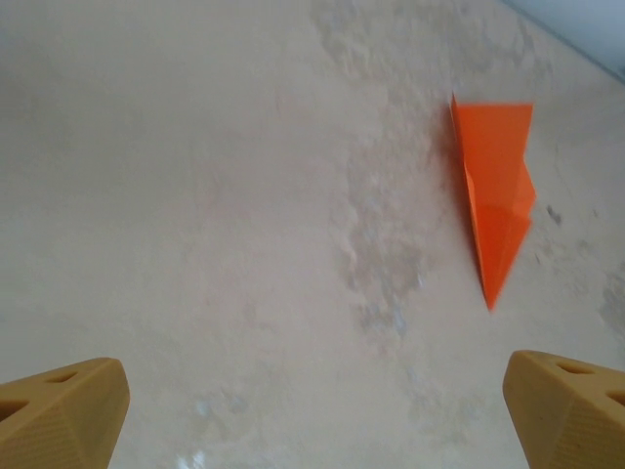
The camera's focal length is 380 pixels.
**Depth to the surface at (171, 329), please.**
Estimated at 22.0 cm.

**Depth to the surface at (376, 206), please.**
Estimated at 31.5 cm.

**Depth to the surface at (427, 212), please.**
Estimated at 34.3 cm.

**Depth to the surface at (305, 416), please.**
Estimated at 25.0 cm.

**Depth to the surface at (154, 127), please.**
Estimated at 23.7 cm.

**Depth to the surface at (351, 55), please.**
Estimated at 33.3 cm.

